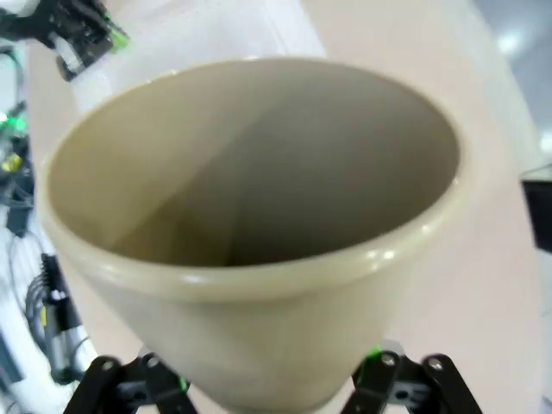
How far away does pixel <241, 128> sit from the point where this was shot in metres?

About 0.107 m

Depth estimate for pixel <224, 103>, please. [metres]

About 0.101 m

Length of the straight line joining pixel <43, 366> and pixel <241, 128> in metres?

About 0.722 m

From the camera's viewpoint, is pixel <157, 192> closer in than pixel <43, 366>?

Yes

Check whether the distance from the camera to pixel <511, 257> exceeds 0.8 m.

No

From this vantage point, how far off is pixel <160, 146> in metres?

About 0.097 m

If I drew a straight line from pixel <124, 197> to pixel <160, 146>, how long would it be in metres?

About 0.021 m

